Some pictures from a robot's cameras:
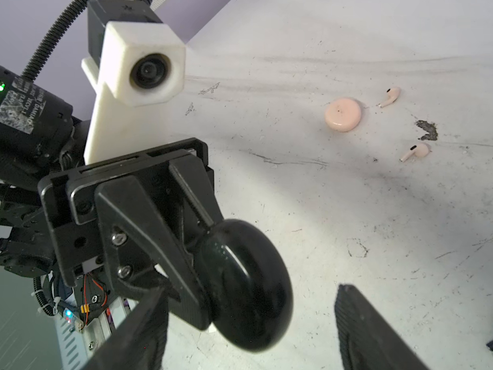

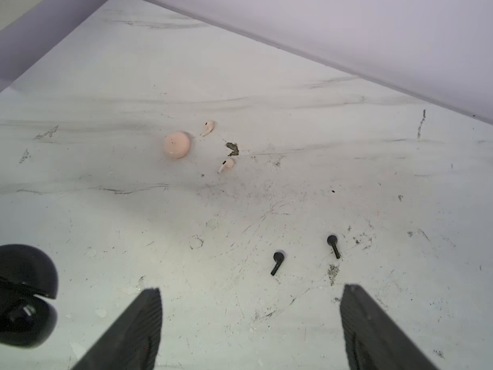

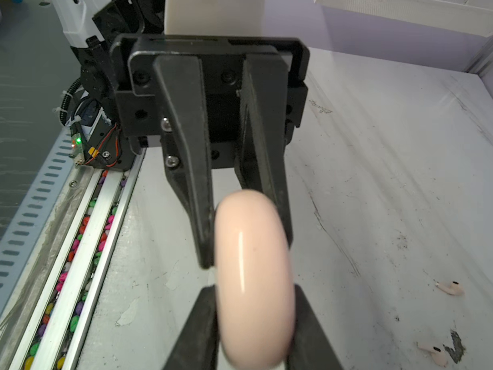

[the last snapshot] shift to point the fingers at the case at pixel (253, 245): 0.001 meters right, 0.034 meters up.
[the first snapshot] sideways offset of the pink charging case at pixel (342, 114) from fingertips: 0.129 meters right.
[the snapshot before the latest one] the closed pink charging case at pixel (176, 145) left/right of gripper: Left.
